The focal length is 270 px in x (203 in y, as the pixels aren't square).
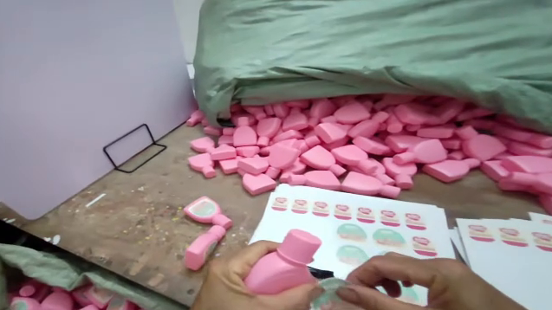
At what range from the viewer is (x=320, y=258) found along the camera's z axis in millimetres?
383

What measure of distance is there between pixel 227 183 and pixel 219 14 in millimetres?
610

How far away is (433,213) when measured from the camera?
47.3 centimetres

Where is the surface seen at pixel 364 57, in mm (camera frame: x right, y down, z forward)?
(174, -268, 650)

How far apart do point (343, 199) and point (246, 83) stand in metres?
0.360

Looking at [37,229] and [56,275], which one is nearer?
[56,275]

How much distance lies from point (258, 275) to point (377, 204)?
340mm

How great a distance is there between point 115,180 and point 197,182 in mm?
199

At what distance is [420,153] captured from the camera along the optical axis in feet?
1.898

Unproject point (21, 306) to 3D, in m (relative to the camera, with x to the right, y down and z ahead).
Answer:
(-0.435, 0.349, 0.355)

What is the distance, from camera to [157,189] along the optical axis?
0.526m

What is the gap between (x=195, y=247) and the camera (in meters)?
0.345

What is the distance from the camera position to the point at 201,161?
1.897ft

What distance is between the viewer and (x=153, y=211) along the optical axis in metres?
0.468

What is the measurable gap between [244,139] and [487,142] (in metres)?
0.454

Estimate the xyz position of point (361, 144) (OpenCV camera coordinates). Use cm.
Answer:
(15.9, -2.4, 58.6)

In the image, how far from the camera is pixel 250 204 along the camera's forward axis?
0.495 m

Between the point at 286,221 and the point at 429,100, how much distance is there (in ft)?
1.587

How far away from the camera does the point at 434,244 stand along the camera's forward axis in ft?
1.364
